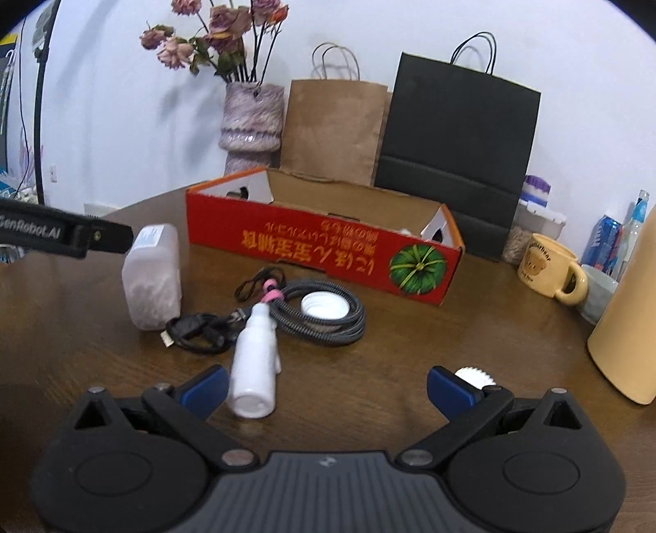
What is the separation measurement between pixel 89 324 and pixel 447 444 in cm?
28.4

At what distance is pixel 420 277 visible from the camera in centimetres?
31.1

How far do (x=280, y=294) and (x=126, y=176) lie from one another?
3.140 feet

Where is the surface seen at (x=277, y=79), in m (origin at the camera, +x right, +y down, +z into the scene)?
(-0.120, -0.493, 0.561)

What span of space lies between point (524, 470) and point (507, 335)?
0.967ft

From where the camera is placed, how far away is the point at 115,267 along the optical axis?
0.292 metres

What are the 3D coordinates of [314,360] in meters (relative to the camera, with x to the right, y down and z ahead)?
(-0.011, 0.049, 0.228)

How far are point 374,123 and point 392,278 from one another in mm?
358

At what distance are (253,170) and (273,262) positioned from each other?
231mm

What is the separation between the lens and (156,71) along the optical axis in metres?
0.611

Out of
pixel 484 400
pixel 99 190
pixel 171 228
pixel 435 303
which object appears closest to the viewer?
pixel 484 400

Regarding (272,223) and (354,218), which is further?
(354,218)

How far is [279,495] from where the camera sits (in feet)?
0.148

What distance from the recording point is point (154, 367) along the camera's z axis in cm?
19.1

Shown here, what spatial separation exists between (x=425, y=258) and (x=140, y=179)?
3.114 feet

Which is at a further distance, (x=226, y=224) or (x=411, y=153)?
(x=411, y=153)

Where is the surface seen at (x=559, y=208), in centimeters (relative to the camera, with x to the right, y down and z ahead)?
(49.5, -19.0, 50.0)

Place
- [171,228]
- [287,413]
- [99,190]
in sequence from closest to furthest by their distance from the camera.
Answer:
[287,413] < [171,228] < [99,190]

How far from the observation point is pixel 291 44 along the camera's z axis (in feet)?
1.665

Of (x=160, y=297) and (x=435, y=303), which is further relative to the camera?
(x=435, y=303)

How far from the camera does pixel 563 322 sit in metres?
0.345

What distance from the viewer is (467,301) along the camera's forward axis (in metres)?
0.346

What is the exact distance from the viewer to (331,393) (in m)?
0.202
